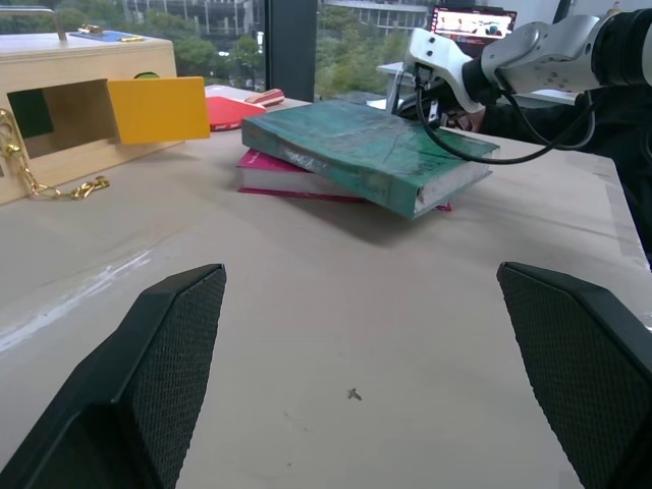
Between the spot at pixel 588,195 and the spot at pixel 265,228, what's closest to the camera? Use a full sentence.
Answer: In the comparison between the spot at pixel 588,195 and the spot at pixel 265,228, the closer to the camera is the spot at pixel 265,228.
how much further is the pink book at 289,179 than the spot at pixel 458,430 from the cam
Use a full sentence.
Answer: Measured from the camera, the pink book at 289,179 sits behind the spot at pixel 458,430 by 0.216 m.
camera to the spot at pixel 538,392 distance pls
Use a full sentence.
Answer: From the viewpoint of this photo, the spot at pixel 538,392 is 0.085 m away.
Depth-wise, the spot at pixel 273,449 or the spot at pixel 467,199: which comes first? Use a full sentence.
Answer: Of the spot at pixel 273,449 and the spot at pixel 467,199, the camera is closer to the spot at pixel 273,449.
Estimate, in the real 3D scene, the distance from the pink book at 289,179 to the spot at pixel 458,430. Use a full sentence.
Answer: Taking depth into account, the pink book at 289,179 and the spot at pixel 458,430 are 0.291 m apart.
How far does the camera sit from the spot at pixel 198,94? Use a full sentence.
Answer: The distance from the camera to the spot at pixel 198,94 comes out to 0.454 m.
Please determine how far apart the spot at pixel 538,392 and the spot at pixel 198,94 are. Use a full sentence.
Answer: The vector from the spot at pixel 538,392 to the spot at pixel 198,94 has a length of 0.463 m.
How far would I have to move to get from the spot at pixel 265,228 to the spot at pixel 467,199 in a straight line? Reply in plain English.
Answer: Straight-line distance, the spot at pixel 265,228 to the spot at pixel 467,199: 0.225 m.
